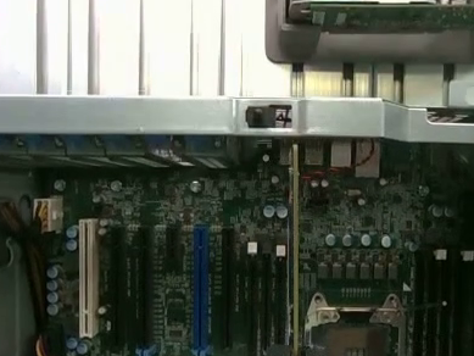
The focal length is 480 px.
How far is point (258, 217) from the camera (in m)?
0.358
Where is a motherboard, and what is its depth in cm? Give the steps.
Location: (172, 299)
Edges: (48, 307), (467, 258)
Size in the image = sqrt((467 - 48)**2 + (307 - 258)**2) = 422 px
Physical size ~ 31.0 cm
Distance = focal length * physical size / size in the image = 480 * 31.0 / 422 = 35.3 cm
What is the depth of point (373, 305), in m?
0.360
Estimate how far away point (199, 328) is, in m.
0.355
